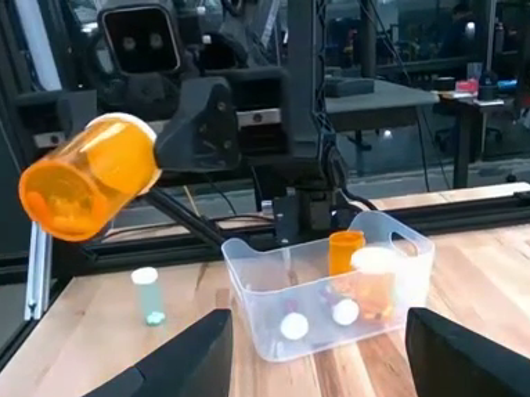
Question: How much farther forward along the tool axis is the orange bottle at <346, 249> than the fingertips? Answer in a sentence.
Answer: The approach-axis offset between the TCP and the orange bottle at <346, 249> is 0.359 metres.

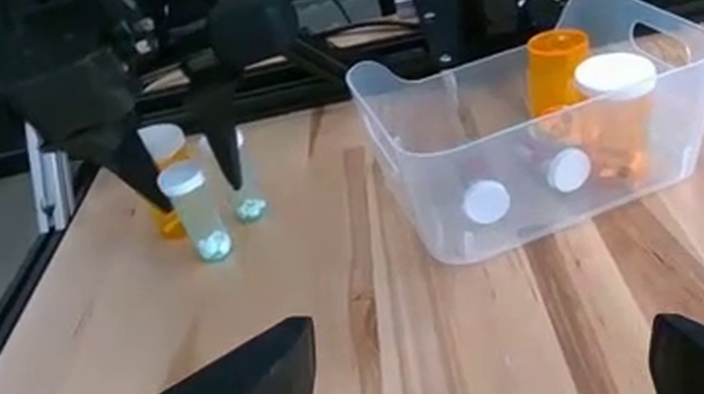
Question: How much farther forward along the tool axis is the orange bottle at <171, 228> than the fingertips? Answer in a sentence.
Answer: The approach-axis offset between the TCP and the orange bottle at <171, 228> is 0.299 metres.

